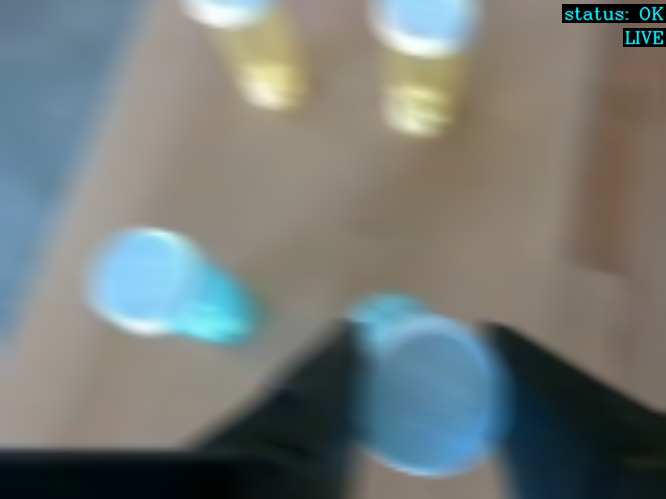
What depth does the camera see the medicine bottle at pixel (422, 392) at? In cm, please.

About 8.5 centimetres.

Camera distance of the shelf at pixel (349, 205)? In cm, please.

About 20.3 centimetres.

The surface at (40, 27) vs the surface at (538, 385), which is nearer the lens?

The surface at (538, 385).

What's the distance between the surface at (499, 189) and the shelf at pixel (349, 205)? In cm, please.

About 5.7 centimetres.

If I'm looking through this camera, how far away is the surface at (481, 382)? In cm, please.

About 8.4 centimetres.

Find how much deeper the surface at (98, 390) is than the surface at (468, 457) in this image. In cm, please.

About 11.3 centimetres.

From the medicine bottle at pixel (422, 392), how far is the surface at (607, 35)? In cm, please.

About 38.3 centimetres.

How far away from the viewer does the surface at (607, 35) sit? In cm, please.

About 36.8 centimetres.

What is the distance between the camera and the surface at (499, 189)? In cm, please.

About 19.6 centimetres.

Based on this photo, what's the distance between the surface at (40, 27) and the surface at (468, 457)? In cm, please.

About 177.0 centimetres.

